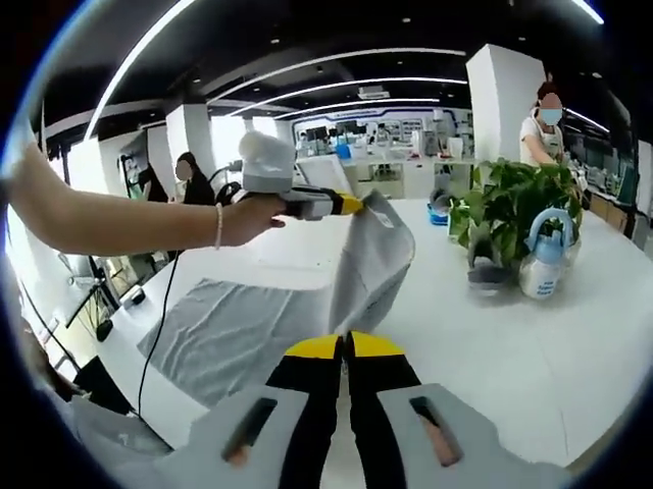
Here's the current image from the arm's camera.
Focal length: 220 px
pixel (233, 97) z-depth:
408.7 centimeters
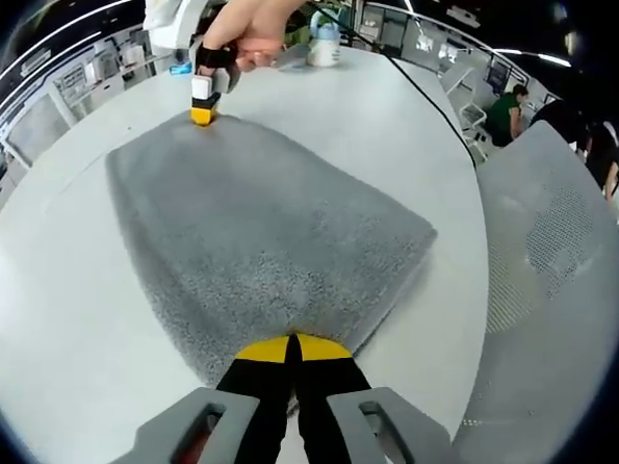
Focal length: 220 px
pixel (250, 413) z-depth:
4.7 centimeters
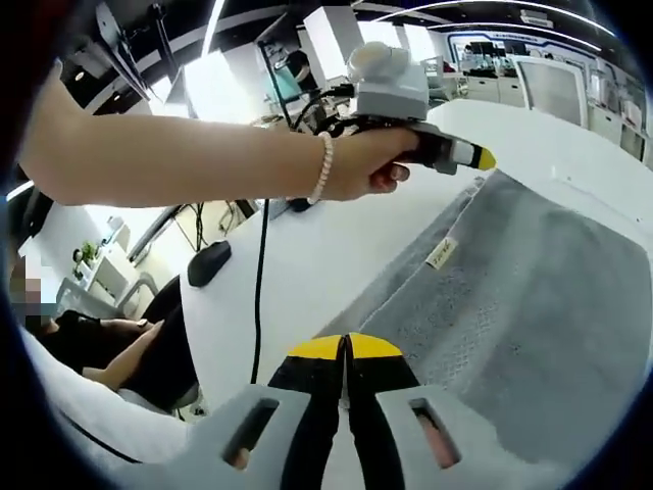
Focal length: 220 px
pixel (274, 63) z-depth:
122.2 centimeters
